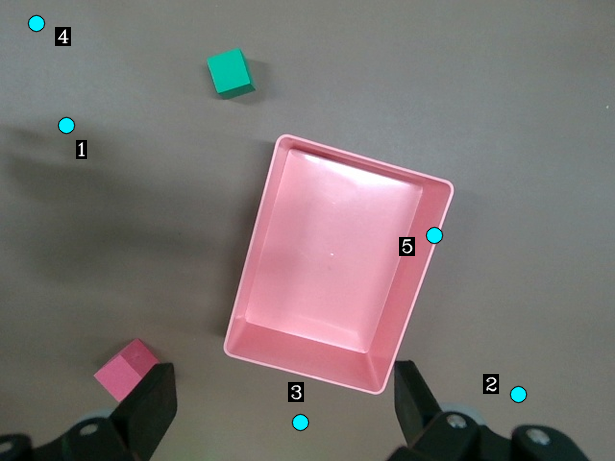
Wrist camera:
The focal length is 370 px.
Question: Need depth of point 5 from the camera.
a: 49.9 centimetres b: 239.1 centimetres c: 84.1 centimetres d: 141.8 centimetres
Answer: a

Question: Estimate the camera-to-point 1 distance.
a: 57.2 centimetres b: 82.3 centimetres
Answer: a

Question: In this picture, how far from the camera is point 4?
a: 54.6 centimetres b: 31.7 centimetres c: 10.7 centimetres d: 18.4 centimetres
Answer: a

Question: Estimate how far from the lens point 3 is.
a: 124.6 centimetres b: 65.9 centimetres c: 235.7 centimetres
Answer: b

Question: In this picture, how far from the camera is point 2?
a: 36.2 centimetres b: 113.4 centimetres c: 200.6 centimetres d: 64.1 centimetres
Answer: d

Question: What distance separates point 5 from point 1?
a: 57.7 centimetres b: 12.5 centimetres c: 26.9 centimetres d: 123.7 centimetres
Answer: a

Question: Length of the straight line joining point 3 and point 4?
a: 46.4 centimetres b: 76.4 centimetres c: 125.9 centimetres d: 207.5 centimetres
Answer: b

